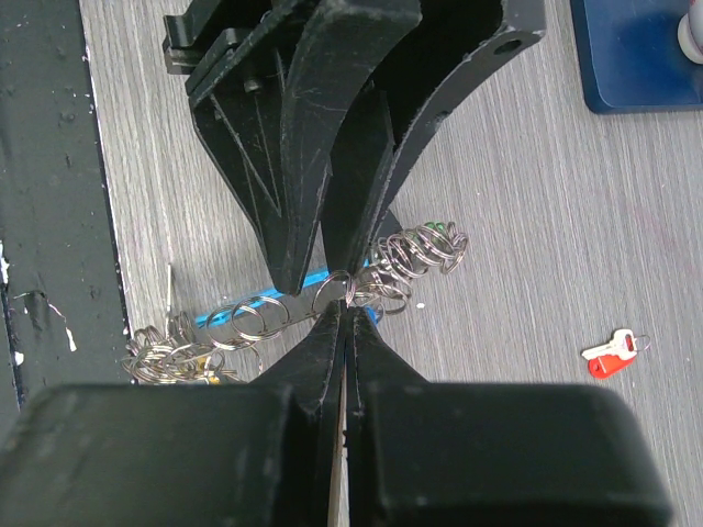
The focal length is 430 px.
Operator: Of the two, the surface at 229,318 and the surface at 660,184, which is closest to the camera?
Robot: surface at 229,318
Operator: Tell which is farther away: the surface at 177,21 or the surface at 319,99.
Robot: surface at 177,21
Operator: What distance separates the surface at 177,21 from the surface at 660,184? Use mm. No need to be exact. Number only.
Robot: 398
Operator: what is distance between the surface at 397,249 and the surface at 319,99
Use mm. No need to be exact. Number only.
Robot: 99
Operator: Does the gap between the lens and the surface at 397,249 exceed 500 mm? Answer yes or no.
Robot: No.
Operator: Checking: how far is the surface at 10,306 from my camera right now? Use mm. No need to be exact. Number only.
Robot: 241
